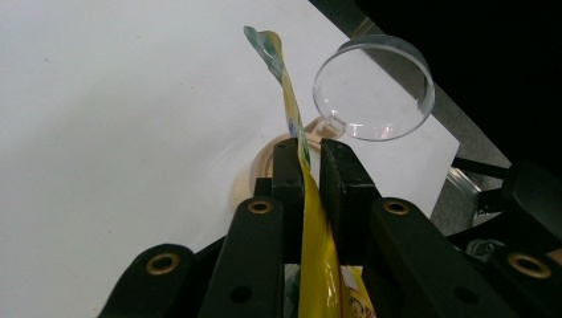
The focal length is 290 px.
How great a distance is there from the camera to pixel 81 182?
0.24m

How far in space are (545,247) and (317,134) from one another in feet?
1.12

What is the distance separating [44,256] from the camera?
0.22 meters

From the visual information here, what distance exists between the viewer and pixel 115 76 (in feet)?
0.92

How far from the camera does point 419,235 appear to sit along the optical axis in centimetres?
6.4

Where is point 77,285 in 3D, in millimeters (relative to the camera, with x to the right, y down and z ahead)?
(-160, 99, 224)

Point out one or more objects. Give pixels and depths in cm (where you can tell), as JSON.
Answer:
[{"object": "clear plastic cup", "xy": [375, 89]}, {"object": "beige tape roll", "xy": [261, 168], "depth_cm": 21.4}]

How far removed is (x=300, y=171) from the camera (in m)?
0.09

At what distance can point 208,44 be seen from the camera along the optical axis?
329mm

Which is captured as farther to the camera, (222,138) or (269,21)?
(269,21)

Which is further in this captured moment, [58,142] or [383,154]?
[383,154]

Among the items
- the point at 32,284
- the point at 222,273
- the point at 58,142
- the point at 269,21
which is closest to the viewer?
the point at 222,273

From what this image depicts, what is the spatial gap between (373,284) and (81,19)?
35.1 centimetres

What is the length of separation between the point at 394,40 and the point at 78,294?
29.2 centimetres

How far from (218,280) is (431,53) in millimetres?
1315

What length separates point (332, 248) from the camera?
8.3cm

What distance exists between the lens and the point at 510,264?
61 millimetres

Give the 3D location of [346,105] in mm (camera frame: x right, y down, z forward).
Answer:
(50, -41, 221)
